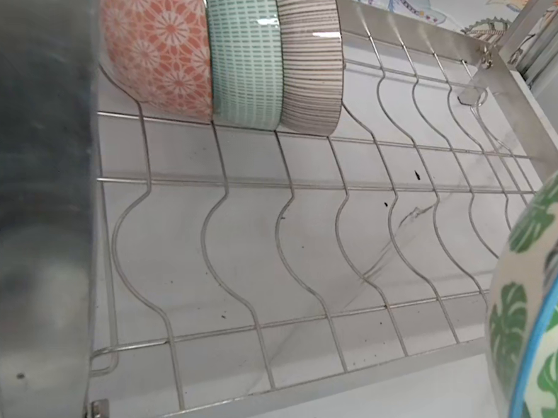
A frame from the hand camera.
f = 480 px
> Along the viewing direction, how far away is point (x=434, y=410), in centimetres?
28.7 centimetres.
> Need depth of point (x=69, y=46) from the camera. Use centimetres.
10.7 centimetres.
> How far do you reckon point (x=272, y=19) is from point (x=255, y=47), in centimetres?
1.6 centimetres.
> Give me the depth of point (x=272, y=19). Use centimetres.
25.6 centimetres.
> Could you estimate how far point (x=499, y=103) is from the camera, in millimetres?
447 millimetres.
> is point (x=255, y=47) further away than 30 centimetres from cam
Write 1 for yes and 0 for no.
0
